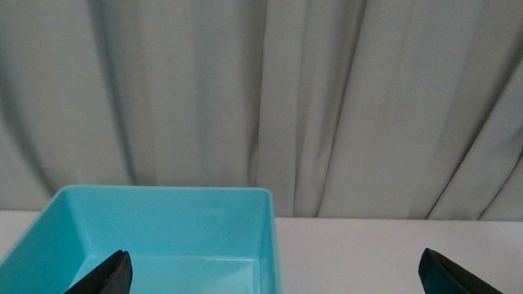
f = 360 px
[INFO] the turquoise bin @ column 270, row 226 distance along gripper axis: 9in
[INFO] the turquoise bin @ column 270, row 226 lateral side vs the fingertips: Right
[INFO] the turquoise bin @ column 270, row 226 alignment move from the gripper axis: Right: 1in, down: 6in
